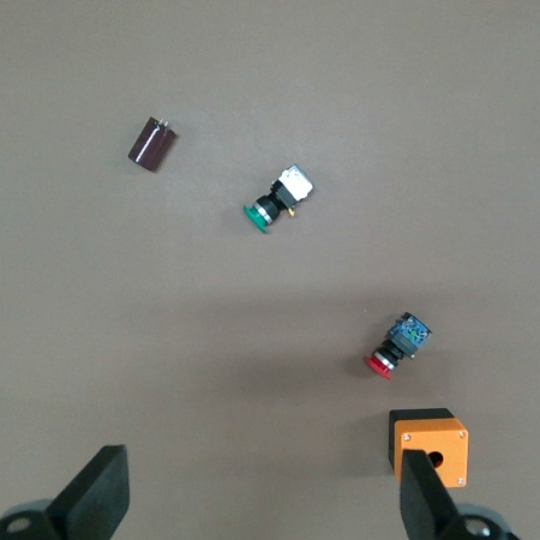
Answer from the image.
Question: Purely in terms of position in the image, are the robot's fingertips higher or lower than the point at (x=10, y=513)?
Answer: Higher.

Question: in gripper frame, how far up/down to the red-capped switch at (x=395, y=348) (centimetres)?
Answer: 5.4 cm down.

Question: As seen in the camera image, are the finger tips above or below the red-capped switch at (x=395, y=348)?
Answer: Below.

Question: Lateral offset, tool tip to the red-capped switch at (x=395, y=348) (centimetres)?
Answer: 12.7 cm to the right.

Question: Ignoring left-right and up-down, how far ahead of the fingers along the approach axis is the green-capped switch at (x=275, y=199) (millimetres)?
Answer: 367 mm.

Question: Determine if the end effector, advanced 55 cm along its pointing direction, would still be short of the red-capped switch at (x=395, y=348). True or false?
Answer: False.

